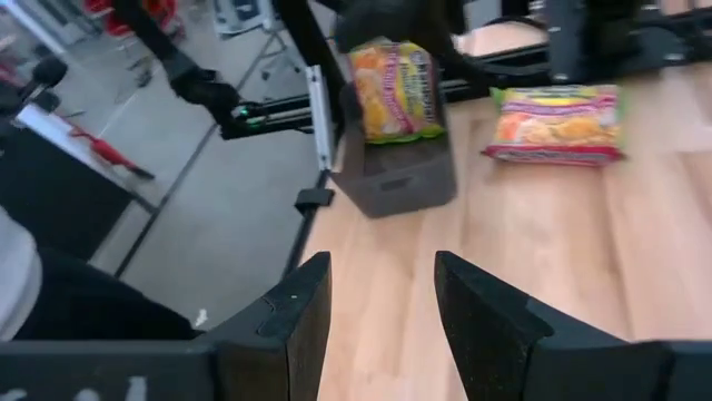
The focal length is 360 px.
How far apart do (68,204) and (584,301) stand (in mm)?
2512

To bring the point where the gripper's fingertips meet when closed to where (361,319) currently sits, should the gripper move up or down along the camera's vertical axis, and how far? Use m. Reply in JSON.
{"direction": "down", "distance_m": 0.102}

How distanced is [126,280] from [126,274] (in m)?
0.049

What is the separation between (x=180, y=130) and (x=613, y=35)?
3.039 meters

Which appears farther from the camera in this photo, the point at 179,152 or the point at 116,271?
the point at 179,152

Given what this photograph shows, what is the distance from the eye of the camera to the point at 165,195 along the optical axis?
7.804 feet

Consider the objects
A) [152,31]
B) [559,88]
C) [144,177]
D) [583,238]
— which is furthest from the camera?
[144,177]

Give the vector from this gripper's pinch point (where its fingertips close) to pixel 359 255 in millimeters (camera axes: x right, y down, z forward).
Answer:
(-2, 42, 322)

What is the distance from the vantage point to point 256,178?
2.090 meters

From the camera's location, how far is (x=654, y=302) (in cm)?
28.9

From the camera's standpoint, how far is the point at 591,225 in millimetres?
345

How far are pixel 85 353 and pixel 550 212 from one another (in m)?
0.406

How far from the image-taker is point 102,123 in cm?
373.8

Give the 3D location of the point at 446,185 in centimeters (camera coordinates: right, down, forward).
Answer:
(10.4, -2.1, 40.0)

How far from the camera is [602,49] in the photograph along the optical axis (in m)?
0.431

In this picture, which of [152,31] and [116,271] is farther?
[116,271]

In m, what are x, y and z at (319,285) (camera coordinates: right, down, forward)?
(-0.008, 0.019, 0.083)

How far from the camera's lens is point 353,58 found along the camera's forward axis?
45.2cm

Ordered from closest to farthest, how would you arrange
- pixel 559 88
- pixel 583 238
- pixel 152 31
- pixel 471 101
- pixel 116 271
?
pixel 583 238 → pixel 559 88 → pixel 471 101 → pixel 152 31 → pixel 116 271

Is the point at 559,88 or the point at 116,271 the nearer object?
the point at 559,88

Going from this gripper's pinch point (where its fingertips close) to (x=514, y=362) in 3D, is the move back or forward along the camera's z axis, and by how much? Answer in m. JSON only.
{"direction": "back", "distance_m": 0.046}

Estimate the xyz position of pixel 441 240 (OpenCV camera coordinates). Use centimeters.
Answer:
(9.8, 3.9, 40.0)

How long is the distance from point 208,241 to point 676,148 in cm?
191.3

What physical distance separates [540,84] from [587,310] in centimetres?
29.8

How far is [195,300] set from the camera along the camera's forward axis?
1.687 meters

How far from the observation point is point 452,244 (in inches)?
15.39

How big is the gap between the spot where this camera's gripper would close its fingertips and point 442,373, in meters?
0.257
